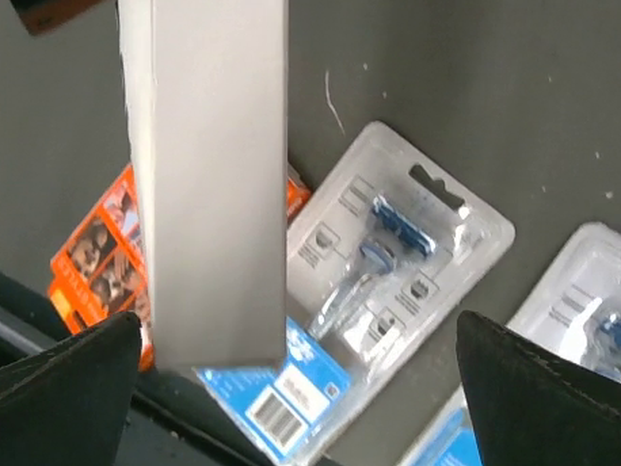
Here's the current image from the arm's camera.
Prompt: In a horizontally flipped copy of this image, which side of the orange pack @ (101, 274) would the blister pack @ (393, 240) be on, left or right?
Response: left

Prompt: Hooking the orange pack @ (101, 274) and towing it rightward across the picture would take it which way, toward the centre or away from the centre?
Response: toward the centre

